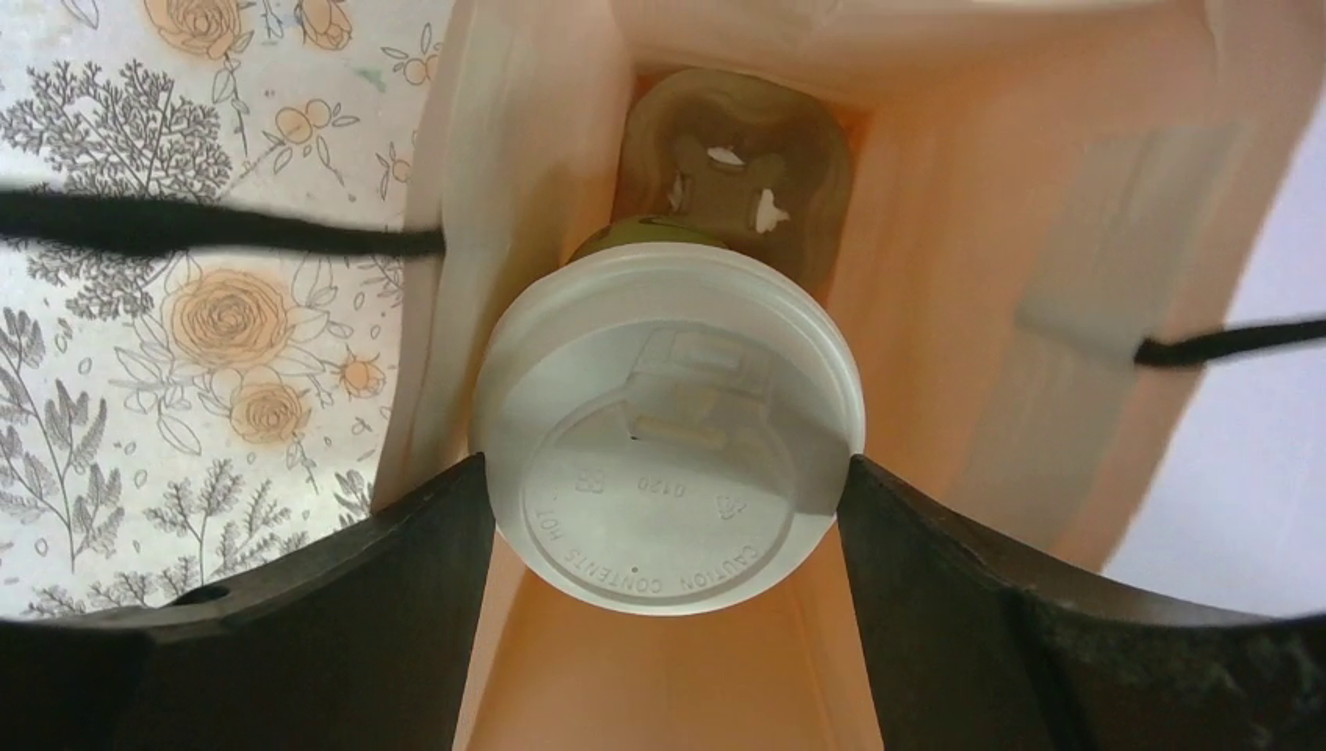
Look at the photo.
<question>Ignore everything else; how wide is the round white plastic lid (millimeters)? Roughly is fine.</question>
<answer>79 mm</answer>
